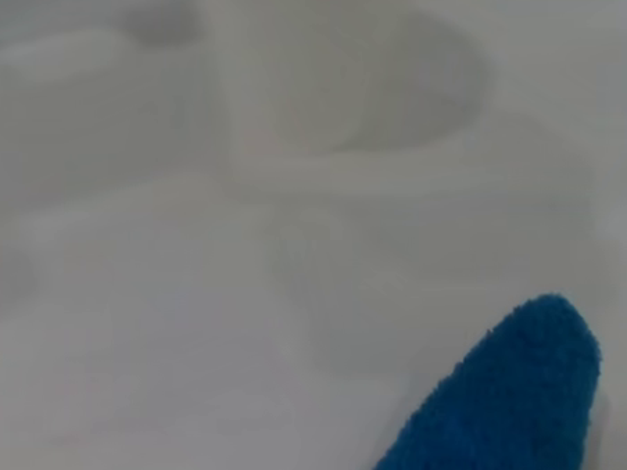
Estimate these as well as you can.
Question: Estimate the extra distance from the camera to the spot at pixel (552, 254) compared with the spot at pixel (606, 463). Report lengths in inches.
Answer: 1.5 in

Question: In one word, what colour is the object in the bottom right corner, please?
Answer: Blue

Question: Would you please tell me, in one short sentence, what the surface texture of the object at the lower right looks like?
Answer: It looks soft and fuzzy, like terry cloth or plush fabric.

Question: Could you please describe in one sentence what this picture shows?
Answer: A fuzzy blue object with a rounded tip pokes in at the lower right, in front of a blurry, pale grey-white background with some indistinct shapes.

